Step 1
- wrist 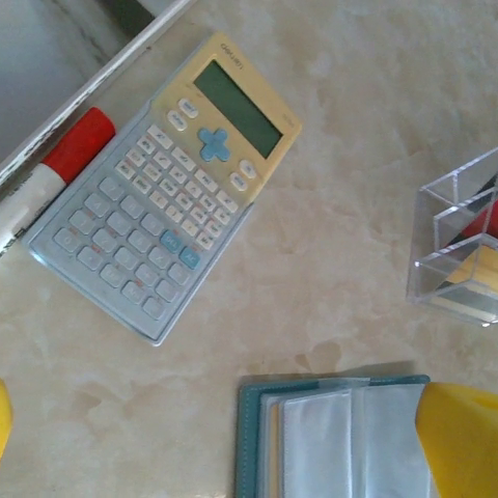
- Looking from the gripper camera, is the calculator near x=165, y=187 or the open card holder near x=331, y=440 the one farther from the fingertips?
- The open card holder.
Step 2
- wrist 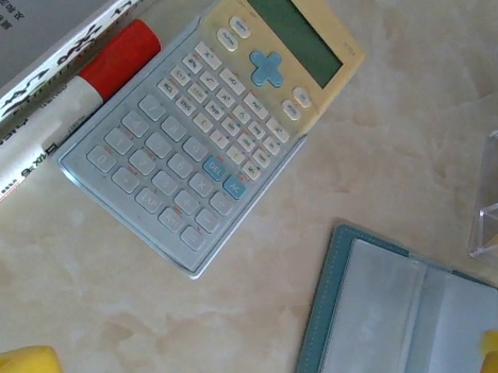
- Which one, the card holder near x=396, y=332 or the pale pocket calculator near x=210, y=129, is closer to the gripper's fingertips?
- The pale pocket calculator.
